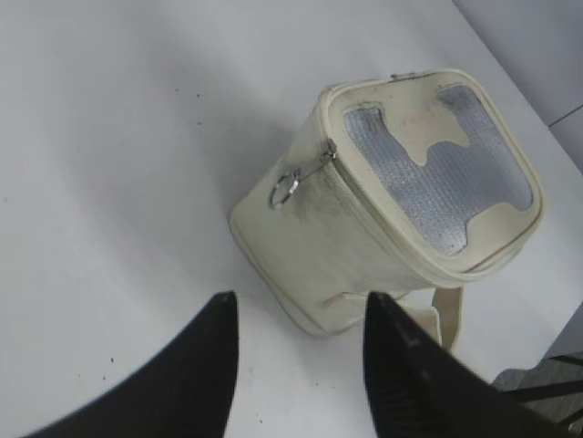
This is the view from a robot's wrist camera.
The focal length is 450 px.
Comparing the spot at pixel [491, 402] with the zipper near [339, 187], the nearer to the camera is the spot at pixel [491, 402].
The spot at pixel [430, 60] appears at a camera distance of 0.682 metres.
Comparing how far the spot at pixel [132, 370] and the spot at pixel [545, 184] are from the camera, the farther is the spot at pixel [545, 184].
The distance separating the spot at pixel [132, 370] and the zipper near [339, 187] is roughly 0.174 metres.
